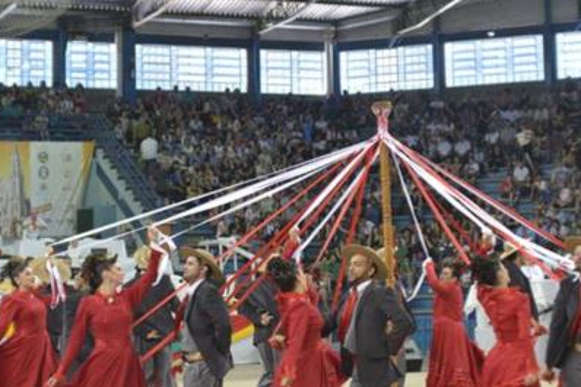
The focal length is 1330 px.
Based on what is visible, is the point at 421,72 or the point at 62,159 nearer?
the point at 62,159

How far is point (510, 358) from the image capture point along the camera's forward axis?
29.1ft

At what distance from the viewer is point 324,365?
891cm

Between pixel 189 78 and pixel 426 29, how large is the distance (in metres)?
7.10

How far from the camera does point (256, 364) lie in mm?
22718

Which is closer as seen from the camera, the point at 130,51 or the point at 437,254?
the point at 437,254

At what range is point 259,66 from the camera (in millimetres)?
39431

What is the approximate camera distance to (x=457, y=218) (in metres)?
29.1

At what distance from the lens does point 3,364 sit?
1046cm

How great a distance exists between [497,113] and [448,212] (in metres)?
6.14

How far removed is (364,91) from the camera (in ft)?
130

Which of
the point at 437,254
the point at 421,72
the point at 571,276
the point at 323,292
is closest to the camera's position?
the point at 571,276

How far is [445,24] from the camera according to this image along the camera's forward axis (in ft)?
126

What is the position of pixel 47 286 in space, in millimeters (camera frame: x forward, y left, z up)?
(11734, 2145, -824)

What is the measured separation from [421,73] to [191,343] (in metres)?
30.0

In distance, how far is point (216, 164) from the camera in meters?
32.1

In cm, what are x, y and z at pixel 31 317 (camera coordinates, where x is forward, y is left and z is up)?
(1063, 207, -99)

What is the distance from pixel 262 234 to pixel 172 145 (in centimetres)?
584

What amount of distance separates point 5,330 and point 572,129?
77.8 ft

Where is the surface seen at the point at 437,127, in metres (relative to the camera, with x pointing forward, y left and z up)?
(34.08, -3.77, 1.69)

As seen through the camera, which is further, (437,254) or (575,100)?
(575,100)

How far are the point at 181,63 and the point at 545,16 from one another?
10.4 metres

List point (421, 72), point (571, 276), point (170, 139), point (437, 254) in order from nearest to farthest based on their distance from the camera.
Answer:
point (571, 276), point (437, 254), point (170, 139), point (421, 72)
